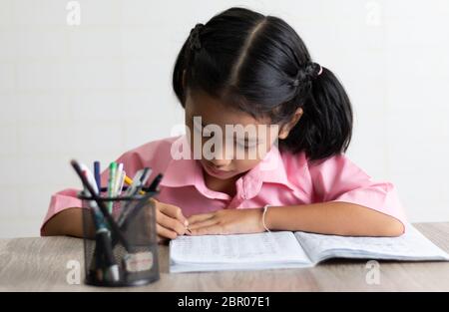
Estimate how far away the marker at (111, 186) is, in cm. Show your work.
Edges: (114, 161), (109, 211)
Real span parallel to the image plane ≈ 7.4 cm
Apparent span = sqrt((114 - 109)^2 + (211 - 161)^2) = 50 px
Focal length ≈ 780 px
Distance = focal length * real span / apparent span = 780 * 7.4 / 50 = 115.4 cm
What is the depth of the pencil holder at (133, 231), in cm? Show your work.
Edges: (135, 198), (135, 286)
Real span parallel to the image plane ≈ 12.4 cm
Apparent span = 286 - 198 = 88 px
Distance = focal length * real span / apparent span = 780 * 12.4 / 88 = 109.9 cm
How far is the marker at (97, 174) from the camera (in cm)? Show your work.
Edges: (97, 160), (99, 192)
Real span parallel to the image plane ≈ 4.8 cm
Apparent span = sqrt((99 - 97)^2 + (192 - 160)^2) = 32 px
Distance = focal length * real span / apparent span = 780 * 4.8 / 32 = 117.0 cm
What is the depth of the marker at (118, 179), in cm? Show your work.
Edges: (121, 163), (116, 195)
Real span parallel to the image plane ≈ 4.9 cm
Apparent span = sqrt((121 - 116)^2 + (195 - 163)^2) = 32 px
Distance = focal length * real span / apparent span = 780 * 4.9 / 32 = 119.4 cm
